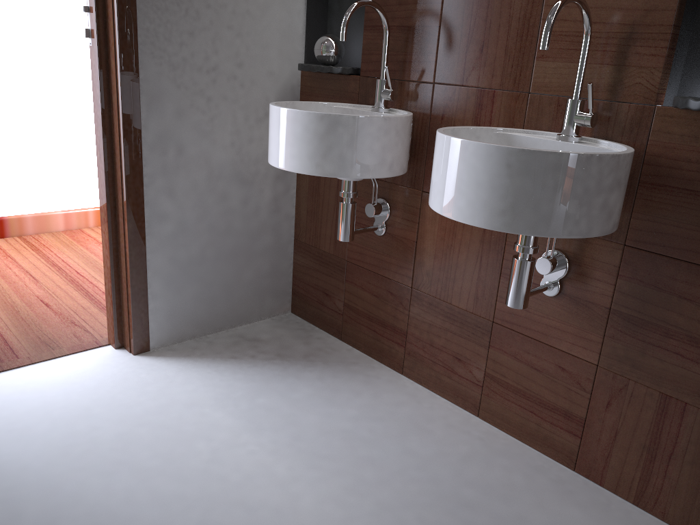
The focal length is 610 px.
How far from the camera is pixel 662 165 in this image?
4.36 ft

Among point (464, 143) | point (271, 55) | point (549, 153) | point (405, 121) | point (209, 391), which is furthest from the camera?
point (271, 55)

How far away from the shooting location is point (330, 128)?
1575mm

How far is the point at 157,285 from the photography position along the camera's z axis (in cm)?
205

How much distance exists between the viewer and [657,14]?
129 cm

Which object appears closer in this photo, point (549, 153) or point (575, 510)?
point (549, 153)

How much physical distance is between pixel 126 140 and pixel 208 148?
278 mm

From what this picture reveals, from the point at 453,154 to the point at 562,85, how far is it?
0.43 m

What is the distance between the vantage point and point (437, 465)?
1606 millimetres

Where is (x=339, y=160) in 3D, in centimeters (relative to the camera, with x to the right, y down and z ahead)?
(-3, -27, 160)

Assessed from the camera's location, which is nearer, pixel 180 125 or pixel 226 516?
pixel 226 516

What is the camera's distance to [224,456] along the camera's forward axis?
1580 mm

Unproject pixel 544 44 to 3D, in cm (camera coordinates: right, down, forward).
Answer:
(40, -45, 125)

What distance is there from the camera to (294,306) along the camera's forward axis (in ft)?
8.08

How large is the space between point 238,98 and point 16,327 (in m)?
1.15

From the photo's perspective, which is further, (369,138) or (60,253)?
(60,253)

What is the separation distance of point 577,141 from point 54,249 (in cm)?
257

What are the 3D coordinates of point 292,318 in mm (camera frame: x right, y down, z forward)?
(-229, 227, 2436)

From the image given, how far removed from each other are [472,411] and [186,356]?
0.97 m

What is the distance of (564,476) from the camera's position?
1599 millimetres

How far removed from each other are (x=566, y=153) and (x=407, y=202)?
808 millimetres

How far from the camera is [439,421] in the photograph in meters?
1.81

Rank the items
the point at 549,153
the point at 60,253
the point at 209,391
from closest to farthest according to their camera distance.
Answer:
the point at 549,153
the point at 209,391
the point at 60,253
